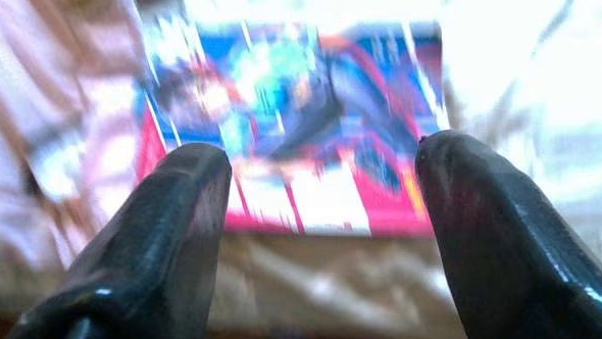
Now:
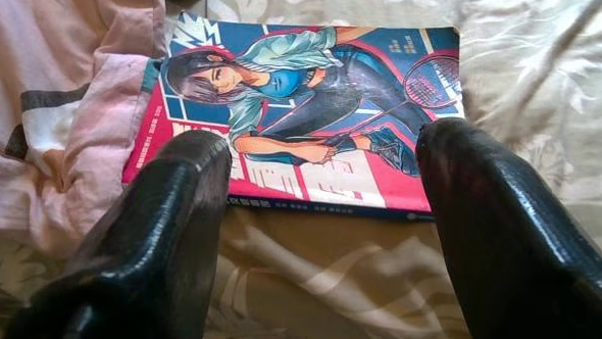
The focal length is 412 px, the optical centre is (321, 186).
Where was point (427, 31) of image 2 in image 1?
[409, 24]
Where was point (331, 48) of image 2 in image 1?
[313, 48]
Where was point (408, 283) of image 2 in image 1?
[391, 281]
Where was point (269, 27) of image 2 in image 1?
[249, 25]
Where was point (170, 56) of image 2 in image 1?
[153, 71]
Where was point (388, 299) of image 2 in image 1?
[374, 295]
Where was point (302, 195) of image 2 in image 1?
[294, 215]
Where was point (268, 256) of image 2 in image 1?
[269, 267]
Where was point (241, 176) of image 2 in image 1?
[237, 199]
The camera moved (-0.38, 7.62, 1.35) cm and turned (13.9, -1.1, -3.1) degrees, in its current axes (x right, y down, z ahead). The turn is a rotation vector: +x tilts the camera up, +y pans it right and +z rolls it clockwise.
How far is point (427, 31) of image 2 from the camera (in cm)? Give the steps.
Same point in image 1: (409, 24)
Lens distortion: small
Without the rotation = (409, 24) rotated by (-13.9, 1.1, 3.1) degrees = (417, 136)
Parallax in y = 136 - 31 = 105 px
Pixels from centre = 136 - 186 = -50 px
Depth = (focal length * move down - pixels from centre * move ahead) / parallax = (412 * 7.62 - (-50) * 1.35) / 105 = (3139.44 - (-67.5)) / 105 = 3206.94 / 105 = 30.5 cm
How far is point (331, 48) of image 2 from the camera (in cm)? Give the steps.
Same point in image 1: (313, 48)
Lens distortion: small
Without the rotation = (313, 48) rotated by (-13.9, 1.1, 3.1) degrees = (326, 153)
Parallax in y = 153 - 48 = 105 px
Pixels from centre = 153 - 186 = -33 px
Depth = (focal length * move down - pixels from centre * move ahead) / parallax = (412 * 7.62 - (-33) * 1.35) / 105 = (3139.44 - (-44.55)) / 105 = 3183.99 / 105 = 30.3 cm
